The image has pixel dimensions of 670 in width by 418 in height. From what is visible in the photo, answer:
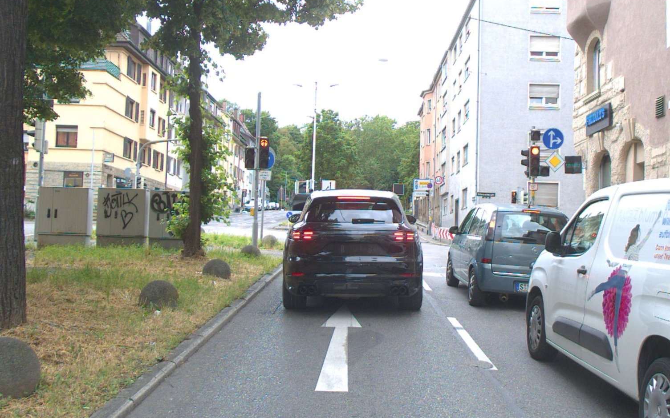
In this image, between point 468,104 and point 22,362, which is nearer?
point 22,362

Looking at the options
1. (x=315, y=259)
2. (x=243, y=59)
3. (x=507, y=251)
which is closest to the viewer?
(x=315, y=259)

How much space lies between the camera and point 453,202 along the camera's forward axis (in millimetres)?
53178

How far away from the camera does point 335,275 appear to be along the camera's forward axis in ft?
31.1

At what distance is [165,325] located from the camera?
26.0 ft

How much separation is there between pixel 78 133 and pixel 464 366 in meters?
49.3

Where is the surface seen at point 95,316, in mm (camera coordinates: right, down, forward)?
(-2624, 1123, 8024)

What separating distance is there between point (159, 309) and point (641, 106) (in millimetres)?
13266

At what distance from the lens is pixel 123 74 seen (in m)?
55.2

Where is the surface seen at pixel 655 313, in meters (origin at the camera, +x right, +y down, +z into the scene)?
(2.15, 0.67, 4.74)

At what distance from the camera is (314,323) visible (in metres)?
9.28

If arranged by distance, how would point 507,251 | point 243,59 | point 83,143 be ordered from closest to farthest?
point 507,251, point 243,59, point 83,143

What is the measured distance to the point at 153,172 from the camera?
6365 centimetres

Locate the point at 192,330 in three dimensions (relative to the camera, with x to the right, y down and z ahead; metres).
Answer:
(-1.55, 1.26, 7.95)

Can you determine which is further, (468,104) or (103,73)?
(103,73)

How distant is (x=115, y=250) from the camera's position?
1539 centimetres

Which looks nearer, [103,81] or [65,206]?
[65,206]

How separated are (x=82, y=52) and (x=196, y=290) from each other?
342cm

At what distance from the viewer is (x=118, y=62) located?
5501 centimetres

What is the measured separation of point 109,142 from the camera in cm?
5258

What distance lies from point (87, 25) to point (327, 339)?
465cm

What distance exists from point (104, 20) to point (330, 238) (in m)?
3.76

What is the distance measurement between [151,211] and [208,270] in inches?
209
